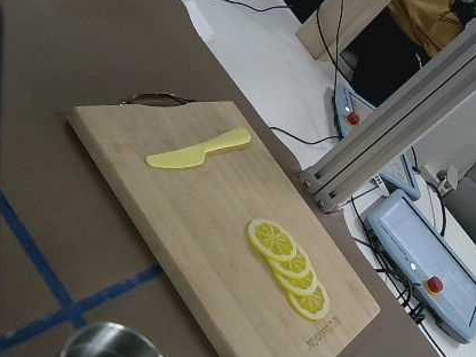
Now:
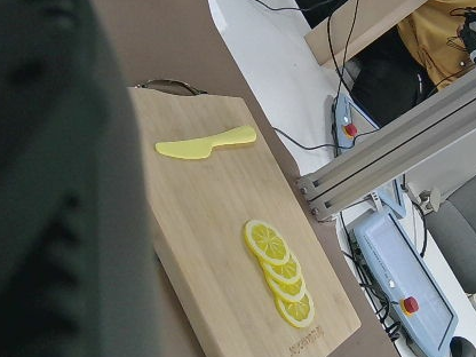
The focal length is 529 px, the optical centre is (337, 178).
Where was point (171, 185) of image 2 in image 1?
[166, 196]
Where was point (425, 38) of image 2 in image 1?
[417, 17]
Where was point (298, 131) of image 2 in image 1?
[299, 127]
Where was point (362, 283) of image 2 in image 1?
[381, 268]
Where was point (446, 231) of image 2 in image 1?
[469, 208]
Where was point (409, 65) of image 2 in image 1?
[406, 47]
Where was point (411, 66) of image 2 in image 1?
[409, 48]
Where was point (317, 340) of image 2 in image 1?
[335, 330]
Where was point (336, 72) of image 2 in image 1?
[332, 64]
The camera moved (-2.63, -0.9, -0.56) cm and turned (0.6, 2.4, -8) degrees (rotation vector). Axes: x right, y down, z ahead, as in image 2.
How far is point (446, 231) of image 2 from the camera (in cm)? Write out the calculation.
In image 1: (469, 208)
Lens distortion: small
Corrected for the turn = (469, 208) rotated by (-0.6, -2.4, 8) degrees = (440, 230)
Shift in x = 440 - 446 = -6 px, too small to triangulate
Depth by eye ~ 213.2 cm
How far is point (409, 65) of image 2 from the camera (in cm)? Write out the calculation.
In image 1: (406, 47)
Lens distortion: small
Corrected for the turn = (406, 47) rotated by (-0.6, -2.4, 8) degrees = (401, 63)
Shift in x = 401 - 409 = -8 px, too small to triangulate
Depth by eye ~ 166.2 cm
